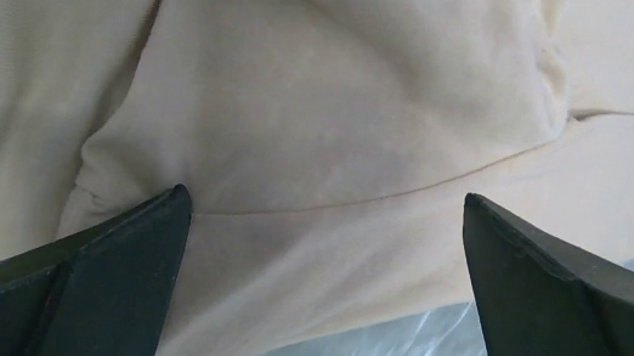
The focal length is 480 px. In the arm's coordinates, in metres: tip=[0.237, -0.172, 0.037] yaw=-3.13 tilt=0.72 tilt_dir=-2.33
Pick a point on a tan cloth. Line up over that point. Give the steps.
Tan cloth: at (340, 66)
Spot straight below the gripper: (290, 171)
Gap right in the image ≈ 0.019 m
Gap up in the image ≈ 0.037 m
Image right, in the arm's axes = (cos(yaw), sin(yaw)) = (cos(-3.13), sin(-3.13)) = (-1.000, -0.012)
Image up, in the arm's axes = (-sin(yaw), cos(yaw)) = (0.012, -1.000)
Move = gap right × image right + gap up × image up = 0.019 × (-1.000, -0.012) + 0.037 × (0.012, -1.000) = (-0.019, -0.037) m
Goal = tip + move = (0.237, -0.172) + (-0.019, -0.037) = (0.218, -0.209) m
Length of the move = √((-0.019)² + (-0.037)²) = 0.042 m
Lined up before moving (within 0.02 m)? 0.042 ≥ 0.02, so no
